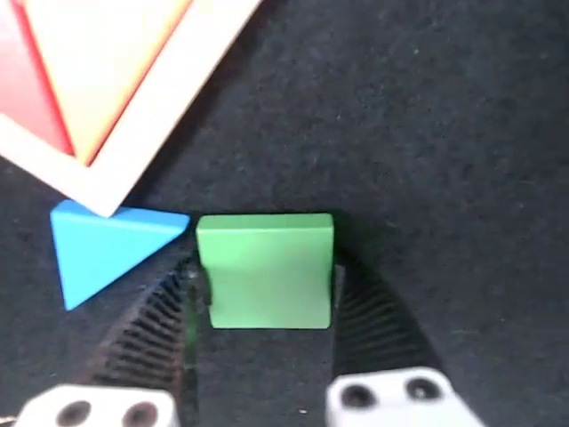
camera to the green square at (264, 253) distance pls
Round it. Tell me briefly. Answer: From the lens, the green square at (264, 253) is about 11 cm away.
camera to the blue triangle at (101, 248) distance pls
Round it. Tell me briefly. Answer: From the lens, the blue triangle at (101, 248) is about 11 cm away.
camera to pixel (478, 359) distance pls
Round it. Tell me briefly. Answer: From the lens, pixel (478, 359) is about 13 cm away.
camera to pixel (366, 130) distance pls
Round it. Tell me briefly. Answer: From the lens, pixel (366, 130) is about 10 cm away.
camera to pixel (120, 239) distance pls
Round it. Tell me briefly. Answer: From the lens, pixel (120, 239) is about 11 cm away.
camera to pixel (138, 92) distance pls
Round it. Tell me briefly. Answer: From the lens, pixel (138, 92) is about 9 cm away.
